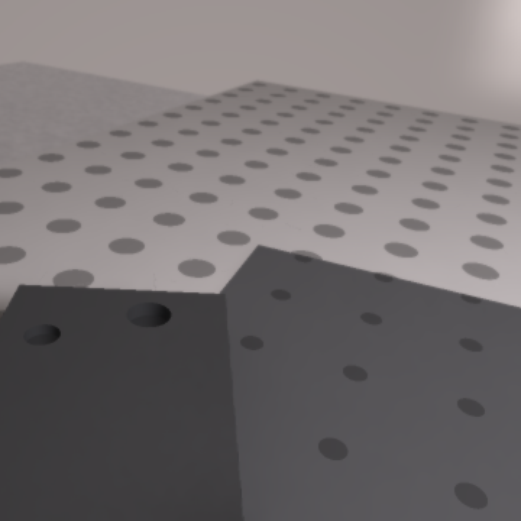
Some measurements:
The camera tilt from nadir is 62°.
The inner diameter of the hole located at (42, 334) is 1.3 cm.
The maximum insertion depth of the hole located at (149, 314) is 0.6 cm.
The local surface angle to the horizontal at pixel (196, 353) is 0°.
